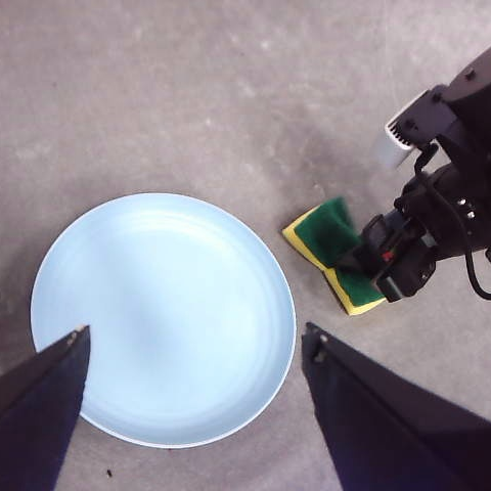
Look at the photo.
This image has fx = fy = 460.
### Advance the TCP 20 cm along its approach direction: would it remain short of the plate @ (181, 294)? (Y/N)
Y

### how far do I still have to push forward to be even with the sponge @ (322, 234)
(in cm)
Approximately 29.4 cm.

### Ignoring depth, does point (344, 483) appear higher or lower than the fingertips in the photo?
Point (344, 483) is lower in the photo.

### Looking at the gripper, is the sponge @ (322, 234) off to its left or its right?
Should be right.

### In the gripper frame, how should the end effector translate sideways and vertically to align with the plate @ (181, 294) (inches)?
To line the gripper up with the plate @ (181, 294) in its own frame, it should move 0.5 in to the left and 4.0 in down.

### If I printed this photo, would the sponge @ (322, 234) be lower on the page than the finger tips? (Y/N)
N.

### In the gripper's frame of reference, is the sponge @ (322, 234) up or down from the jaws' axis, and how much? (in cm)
In the gripper frame, the vertical correction needed to align with the sponge @ (322, 234) is 6.7 cm down.

